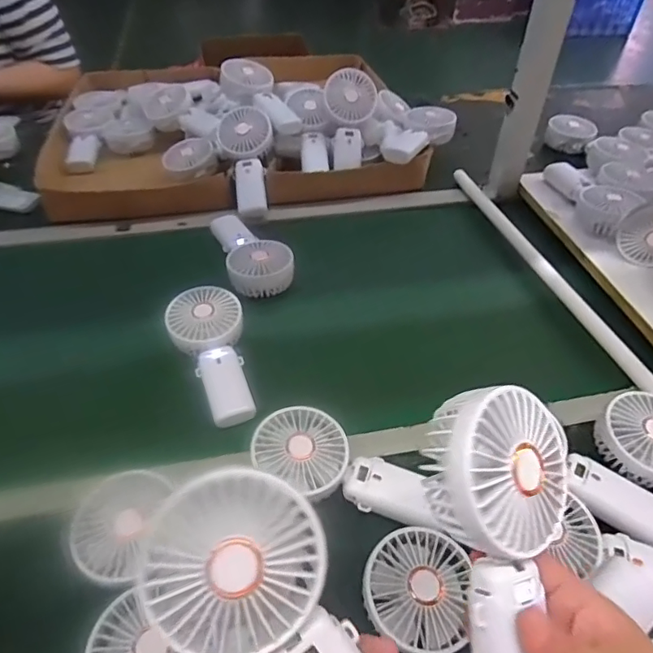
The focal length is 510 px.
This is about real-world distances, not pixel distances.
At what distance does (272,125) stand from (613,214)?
51.8 cm

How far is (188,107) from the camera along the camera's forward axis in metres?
0.902

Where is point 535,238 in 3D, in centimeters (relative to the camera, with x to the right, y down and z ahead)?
(30.3, -12.8, 73.3)

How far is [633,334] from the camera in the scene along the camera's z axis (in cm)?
59.8

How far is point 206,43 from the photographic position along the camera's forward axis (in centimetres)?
155.8

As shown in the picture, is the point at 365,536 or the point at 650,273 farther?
the point at 650,273

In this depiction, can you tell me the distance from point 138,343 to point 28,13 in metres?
0.780

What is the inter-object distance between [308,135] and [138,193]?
28.8 cm

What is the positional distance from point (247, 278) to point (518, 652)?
49.7 cm

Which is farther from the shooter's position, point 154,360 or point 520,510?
point 154,360

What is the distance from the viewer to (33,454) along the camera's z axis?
671mm

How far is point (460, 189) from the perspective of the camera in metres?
0.848

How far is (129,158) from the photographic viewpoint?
0.912m

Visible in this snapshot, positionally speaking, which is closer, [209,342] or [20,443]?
[209,342]

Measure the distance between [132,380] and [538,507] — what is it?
0.631m

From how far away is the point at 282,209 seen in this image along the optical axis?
2.634ft

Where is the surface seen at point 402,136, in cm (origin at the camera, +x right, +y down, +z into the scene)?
(12.3, -30.8, 82.1)

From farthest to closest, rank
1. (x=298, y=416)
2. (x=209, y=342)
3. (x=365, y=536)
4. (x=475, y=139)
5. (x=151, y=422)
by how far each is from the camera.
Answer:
(x=475, y=139)
(x=151, y=422)
(x=209, y=342)
(x=298, y=416)
(x=365, y=536)

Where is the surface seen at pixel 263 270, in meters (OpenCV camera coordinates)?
(-0.082, -0.072, 0.658)

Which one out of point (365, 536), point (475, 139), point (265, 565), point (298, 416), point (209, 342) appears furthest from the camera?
point (475, 139)

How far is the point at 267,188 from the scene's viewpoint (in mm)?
791

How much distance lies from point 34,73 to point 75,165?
385 millimetres

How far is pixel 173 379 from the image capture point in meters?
0.770
